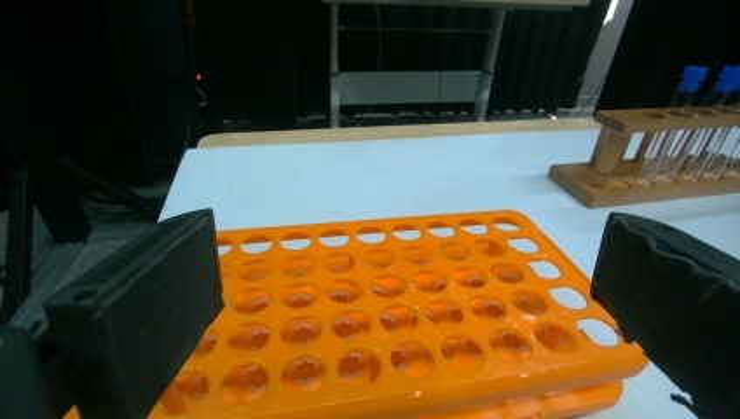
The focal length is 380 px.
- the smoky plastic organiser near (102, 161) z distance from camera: Not in frame.
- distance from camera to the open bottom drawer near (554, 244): Not visible.
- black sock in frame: False.
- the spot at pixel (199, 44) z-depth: 1.856 meters.
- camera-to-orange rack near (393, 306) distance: 0.185 meters.
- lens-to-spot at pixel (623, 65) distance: 1.391 meters.
